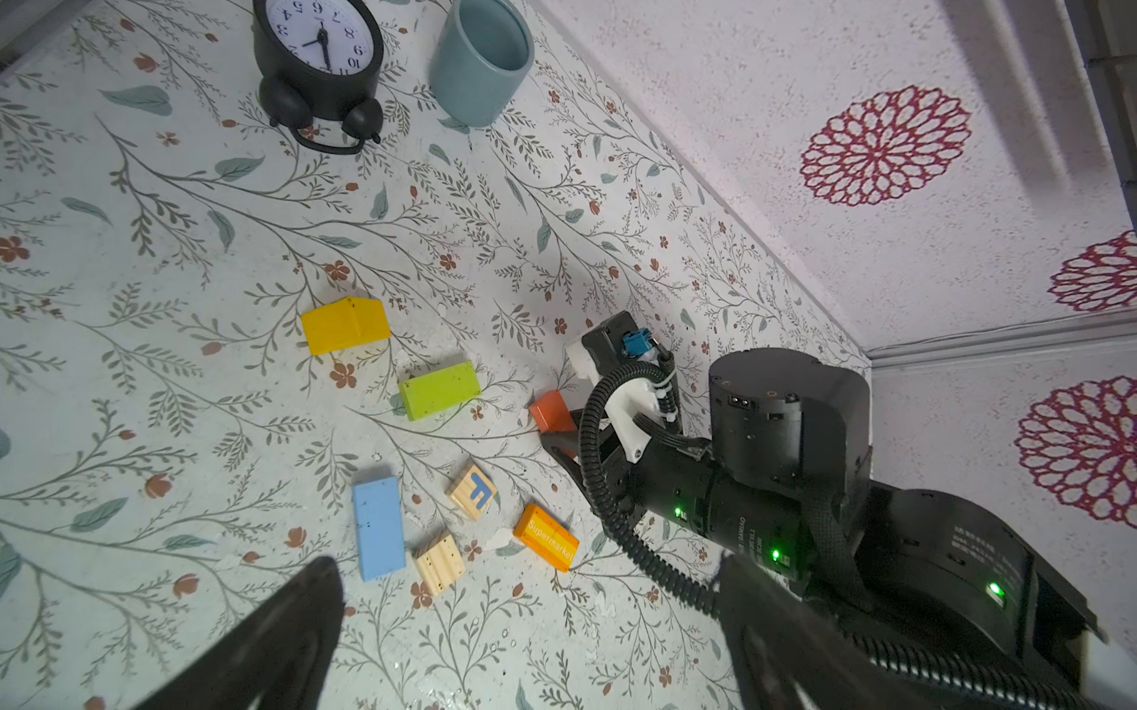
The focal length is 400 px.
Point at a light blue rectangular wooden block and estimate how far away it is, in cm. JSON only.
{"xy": [376, 496], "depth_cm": 28.2}
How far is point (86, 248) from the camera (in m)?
0.236
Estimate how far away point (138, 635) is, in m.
0.220
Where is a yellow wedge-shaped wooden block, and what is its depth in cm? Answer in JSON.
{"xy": [345, 323], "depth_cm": 28.1}
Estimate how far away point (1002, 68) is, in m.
0.431
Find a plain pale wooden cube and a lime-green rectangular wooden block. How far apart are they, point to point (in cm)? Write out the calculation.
Plain pale wooden cube: pixel (440, 563), depth ≈ 29.6 cm
Lime-green rectangular wooden block: pixel (440, 390), depth ≈ 31.8 cm
Gap across the image ≈ 11.8 cm
Depth gap = 31.8 - 29.6 = 2.2 cm
Distance = sqrt(gap across the image^2 + depth gap^2) = sqrt(11.8^2 + 2.2^2) = 12.0 cm
